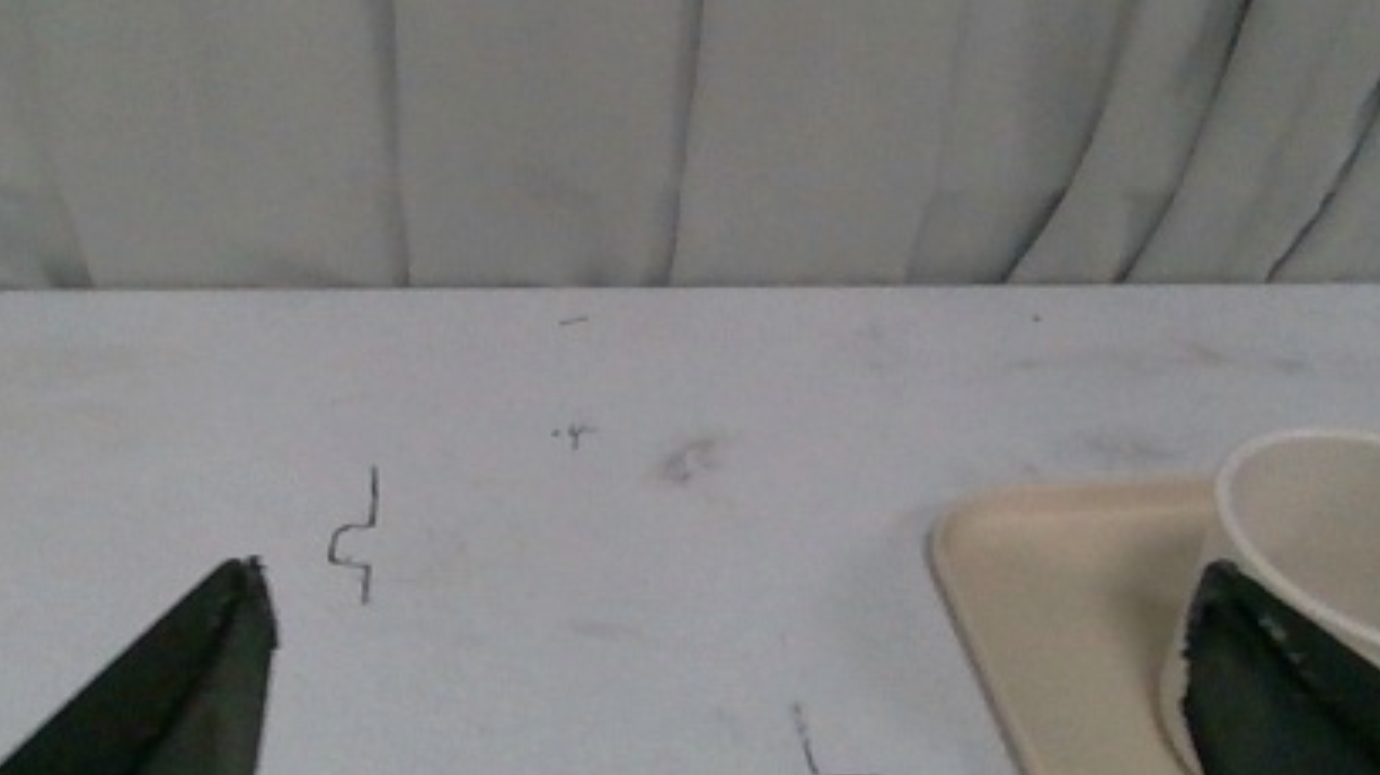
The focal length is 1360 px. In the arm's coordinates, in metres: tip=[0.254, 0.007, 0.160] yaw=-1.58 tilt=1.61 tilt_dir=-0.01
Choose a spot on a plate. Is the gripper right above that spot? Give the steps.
Plate: pixel (1050, 587)
Going straight down, the gripper lands: below the image
Gap right in the image ~ 0.161 m
Gap up in the image ~ 0.279 m
Image right, in the arm's axes = (cos(yaw), sin(yaw)) = (cos(-1.58), sin(-1.58)) = (-0.009, -1.000)
Image up, in the arm's axes = (-sin(yaw), cos(yaw)) = (1.000, -0.009)
Move = gap right * image right + gap up * image up = 0.161 * (-0.009, -1.000) + 0.279 * (1.000, -0.009) = (0.278, -0.164) m
Target = tip + move = (0.254, 0.007) + (0.278, -0.164) = (0.532, -0.157) m
Distance to move = sqrt(0.278**2 + (-0.164)**2) = 0.323 m
Lined up (within 0.02 m)? 0.323 >= 0.02, so no
